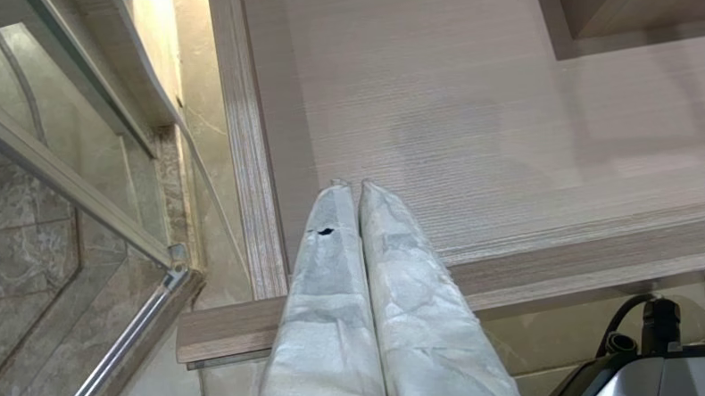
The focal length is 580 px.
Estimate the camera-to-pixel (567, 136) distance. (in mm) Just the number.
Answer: 445
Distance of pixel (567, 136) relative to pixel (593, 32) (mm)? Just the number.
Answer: 86
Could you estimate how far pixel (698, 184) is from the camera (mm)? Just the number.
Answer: 443
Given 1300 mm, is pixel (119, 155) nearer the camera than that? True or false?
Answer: True
